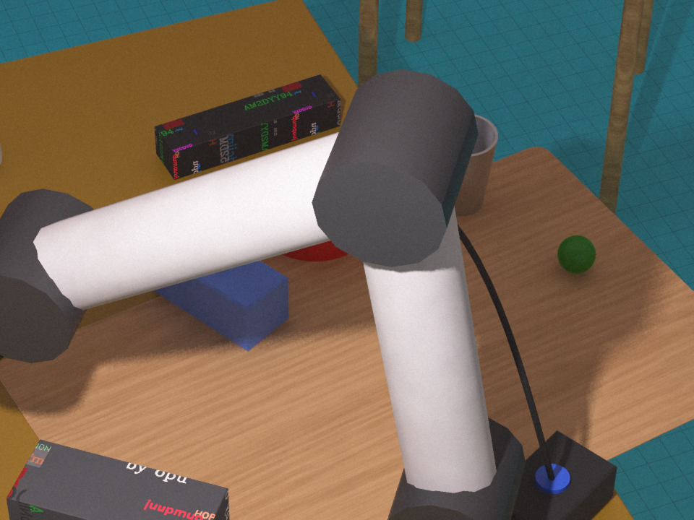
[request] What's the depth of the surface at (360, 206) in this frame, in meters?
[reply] about 1.39 m
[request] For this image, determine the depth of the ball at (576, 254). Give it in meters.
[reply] about 2.00 m
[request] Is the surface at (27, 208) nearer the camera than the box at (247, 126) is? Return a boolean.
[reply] true
